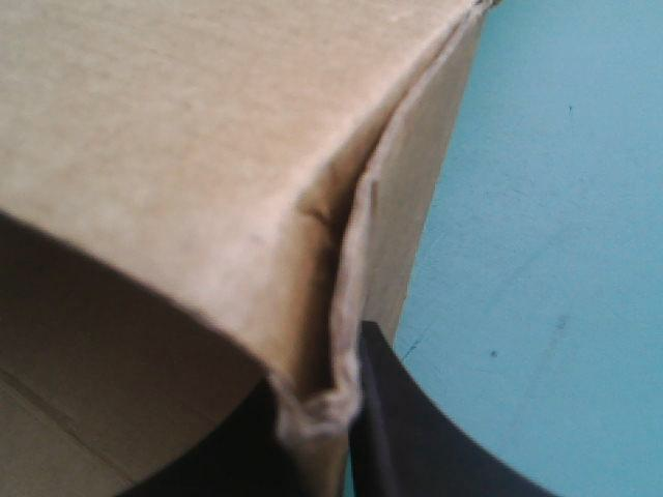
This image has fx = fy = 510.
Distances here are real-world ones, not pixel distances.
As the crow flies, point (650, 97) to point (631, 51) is 39 millimetres.
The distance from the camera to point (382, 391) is 87 millimetres.
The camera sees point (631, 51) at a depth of 328 millimetres.
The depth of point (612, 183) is 282 millimetres.
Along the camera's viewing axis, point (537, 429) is 223 millimetres out.
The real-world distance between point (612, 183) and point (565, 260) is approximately 57 millimetres.
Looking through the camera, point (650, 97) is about 309 millimetres away.
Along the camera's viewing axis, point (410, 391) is 88 millimetres out.
